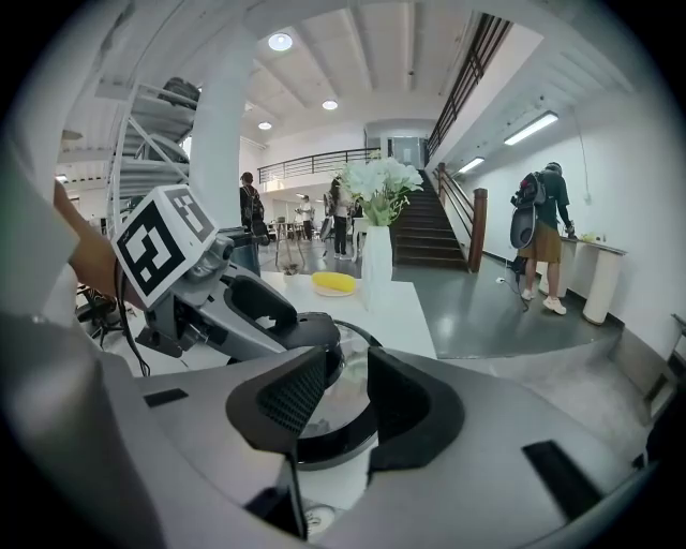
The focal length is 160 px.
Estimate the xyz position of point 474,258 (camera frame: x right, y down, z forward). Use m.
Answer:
(2.016, -0.134, 2.132)

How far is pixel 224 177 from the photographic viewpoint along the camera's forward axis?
30.98 inches

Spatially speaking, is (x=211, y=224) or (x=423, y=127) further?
(x=423, y=127)

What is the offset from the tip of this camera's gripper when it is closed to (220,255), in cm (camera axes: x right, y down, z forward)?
(-11.7, -6.5, 3.2)

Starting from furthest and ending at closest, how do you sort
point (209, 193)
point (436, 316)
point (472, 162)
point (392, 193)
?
point (472, 162)
point (436, 316)
point (209, 193)
point (392, 193)

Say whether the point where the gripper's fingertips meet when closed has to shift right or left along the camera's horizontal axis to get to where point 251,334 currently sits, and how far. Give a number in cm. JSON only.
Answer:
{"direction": "left", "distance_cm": 7.3}

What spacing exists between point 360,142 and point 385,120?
1401mm

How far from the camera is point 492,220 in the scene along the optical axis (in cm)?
305.0

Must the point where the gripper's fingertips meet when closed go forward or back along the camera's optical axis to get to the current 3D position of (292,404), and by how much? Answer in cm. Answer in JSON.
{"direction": "back", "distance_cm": 3.7}

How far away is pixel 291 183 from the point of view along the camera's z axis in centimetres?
638.6

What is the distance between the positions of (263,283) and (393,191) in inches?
10.99

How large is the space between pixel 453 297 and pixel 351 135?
710.1 cm

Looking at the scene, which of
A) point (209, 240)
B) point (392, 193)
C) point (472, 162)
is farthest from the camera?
point (472, 162)

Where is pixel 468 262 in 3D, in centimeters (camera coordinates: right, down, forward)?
(200.3, -8.7, 224.4)

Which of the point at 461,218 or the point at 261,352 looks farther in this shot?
the point at 461,218

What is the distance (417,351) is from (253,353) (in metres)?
0.273

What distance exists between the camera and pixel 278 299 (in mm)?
201

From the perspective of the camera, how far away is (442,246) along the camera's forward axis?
2.632m

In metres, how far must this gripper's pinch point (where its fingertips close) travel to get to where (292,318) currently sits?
0.126

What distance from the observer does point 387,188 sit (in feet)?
0.918

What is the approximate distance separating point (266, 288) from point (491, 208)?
489.3 centimetres

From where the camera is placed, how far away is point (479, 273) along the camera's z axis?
2096 millimetres

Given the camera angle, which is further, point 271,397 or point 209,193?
point 209,193

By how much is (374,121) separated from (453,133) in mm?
4546

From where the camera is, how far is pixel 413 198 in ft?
12.736

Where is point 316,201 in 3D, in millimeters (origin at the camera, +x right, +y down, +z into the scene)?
(-1223, -2909, 6742)

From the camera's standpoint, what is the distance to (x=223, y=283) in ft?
0.466
